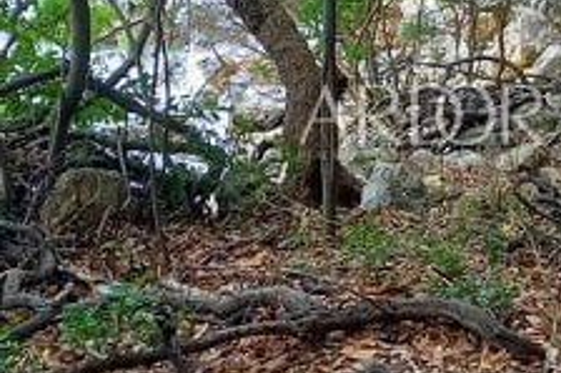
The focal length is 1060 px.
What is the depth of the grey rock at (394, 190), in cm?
535.9
